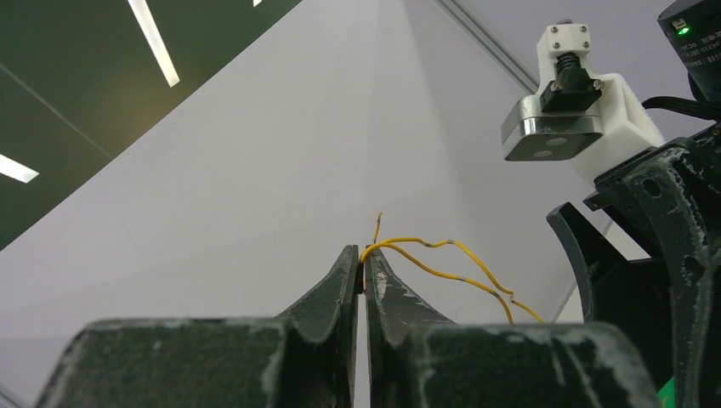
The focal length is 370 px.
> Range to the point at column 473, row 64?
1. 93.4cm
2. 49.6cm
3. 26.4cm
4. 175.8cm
1
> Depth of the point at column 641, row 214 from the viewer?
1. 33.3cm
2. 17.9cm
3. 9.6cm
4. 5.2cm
2
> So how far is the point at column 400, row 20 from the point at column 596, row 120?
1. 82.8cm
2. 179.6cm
1
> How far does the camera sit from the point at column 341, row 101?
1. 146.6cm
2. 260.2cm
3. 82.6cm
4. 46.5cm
3
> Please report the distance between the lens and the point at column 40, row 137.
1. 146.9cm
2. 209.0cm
2
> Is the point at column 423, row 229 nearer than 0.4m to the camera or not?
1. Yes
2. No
2
